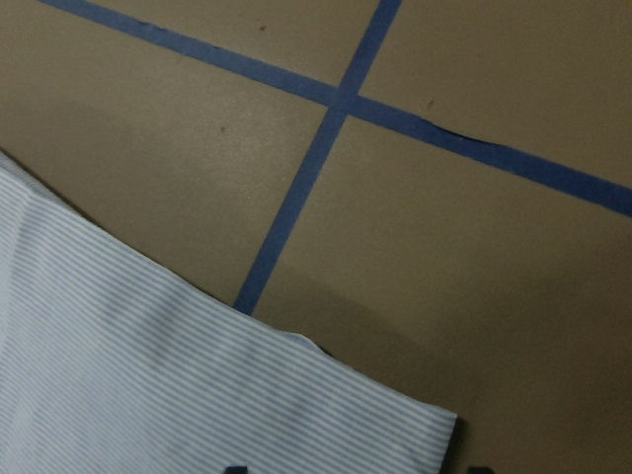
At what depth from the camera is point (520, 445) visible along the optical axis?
16.7 centimetres

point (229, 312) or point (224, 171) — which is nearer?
point (229, 312)

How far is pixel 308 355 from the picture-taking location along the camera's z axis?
0.192 meters

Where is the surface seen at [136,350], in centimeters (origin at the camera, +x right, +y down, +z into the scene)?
(-8.1, 5.1, 20.4)

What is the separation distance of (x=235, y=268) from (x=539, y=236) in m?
0.131

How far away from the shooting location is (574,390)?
6.49 inches

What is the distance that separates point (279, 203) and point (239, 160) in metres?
0.032

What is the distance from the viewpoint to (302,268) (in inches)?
8.02

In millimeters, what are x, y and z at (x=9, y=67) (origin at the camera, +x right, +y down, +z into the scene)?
(-192, -105, 283)

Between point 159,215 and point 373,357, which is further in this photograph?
point 159,215

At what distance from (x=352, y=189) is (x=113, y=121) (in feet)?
0.467

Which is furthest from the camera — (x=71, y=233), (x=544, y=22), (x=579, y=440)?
(x=71, y=233)

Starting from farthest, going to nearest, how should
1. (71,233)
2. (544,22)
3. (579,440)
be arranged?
(71,233), (544,22), (579,440)

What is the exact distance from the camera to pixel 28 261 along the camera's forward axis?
0.232 m

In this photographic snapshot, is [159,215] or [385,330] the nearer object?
[385,330]

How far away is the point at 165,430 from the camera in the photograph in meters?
0.199

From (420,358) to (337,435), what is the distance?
0.046 meters

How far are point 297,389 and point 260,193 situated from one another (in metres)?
0.090

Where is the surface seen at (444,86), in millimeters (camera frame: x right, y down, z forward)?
(55, -65, 198)

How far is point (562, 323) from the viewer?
0.556 feet

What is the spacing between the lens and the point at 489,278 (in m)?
0.180

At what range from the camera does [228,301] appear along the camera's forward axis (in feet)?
0.695

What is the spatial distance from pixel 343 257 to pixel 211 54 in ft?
0.424
